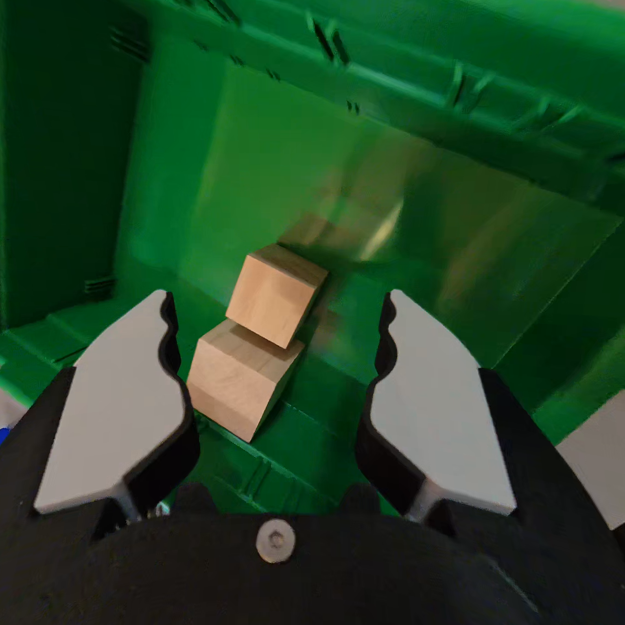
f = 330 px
the point at (117, 598) vs the point at (500, 455) farther: The point at (500, 455)
the point at (210, 286) vs the point at (561, 544) farther: The point at (210, 286)
the green plastic bin near (60, 138) vs the point at (234, 21) farther: The green plastic bin near (60, 138)
the point at (224, 231) vs the point at (71, 386) farther: The point at (224, 231)
